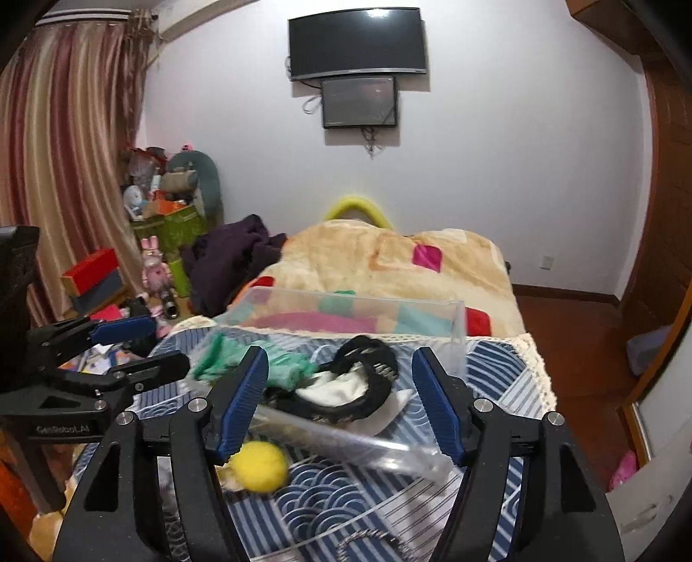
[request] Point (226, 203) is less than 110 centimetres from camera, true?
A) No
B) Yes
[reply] A) No
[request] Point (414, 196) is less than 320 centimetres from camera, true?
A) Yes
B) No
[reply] A) Yes
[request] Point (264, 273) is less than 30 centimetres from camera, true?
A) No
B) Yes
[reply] A) No
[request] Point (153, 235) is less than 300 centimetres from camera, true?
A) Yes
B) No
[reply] A) Yes
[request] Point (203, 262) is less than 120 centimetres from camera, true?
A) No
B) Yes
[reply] B) Yes
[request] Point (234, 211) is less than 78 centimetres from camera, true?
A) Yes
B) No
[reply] B) No
